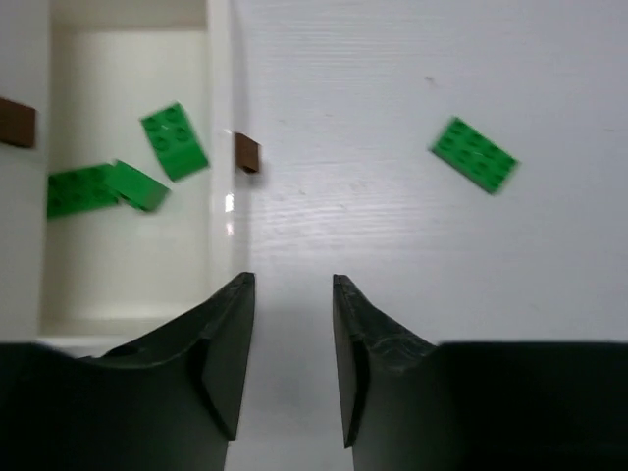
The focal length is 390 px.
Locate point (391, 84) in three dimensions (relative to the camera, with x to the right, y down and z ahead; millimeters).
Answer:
(69, -126, 314)

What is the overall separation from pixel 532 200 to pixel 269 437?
0.281 m

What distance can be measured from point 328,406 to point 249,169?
18.9 cm

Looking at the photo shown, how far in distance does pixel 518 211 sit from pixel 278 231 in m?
0.195

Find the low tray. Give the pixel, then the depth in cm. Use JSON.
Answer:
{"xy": [221, 97], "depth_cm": 23.3}

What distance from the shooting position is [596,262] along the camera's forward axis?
0.308 meters

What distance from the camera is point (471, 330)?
303 mm

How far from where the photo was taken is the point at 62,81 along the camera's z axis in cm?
30.0

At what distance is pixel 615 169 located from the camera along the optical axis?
31.3cm

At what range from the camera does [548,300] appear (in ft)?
1.002

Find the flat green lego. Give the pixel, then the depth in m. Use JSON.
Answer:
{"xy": [474, 154], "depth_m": 0.303}

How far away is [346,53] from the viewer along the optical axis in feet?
1.033

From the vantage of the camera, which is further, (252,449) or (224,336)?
(252,449)

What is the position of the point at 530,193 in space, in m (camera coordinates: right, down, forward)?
(0.182, -0.037, 0.311)

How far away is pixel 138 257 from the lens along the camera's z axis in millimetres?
298

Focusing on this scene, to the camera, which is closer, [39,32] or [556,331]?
[39,32]

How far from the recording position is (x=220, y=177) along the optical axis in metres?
0.230

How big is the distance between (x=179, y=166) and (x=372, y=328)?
232 millimetres

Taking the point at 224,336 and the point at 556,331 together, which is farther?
the point at 556,331
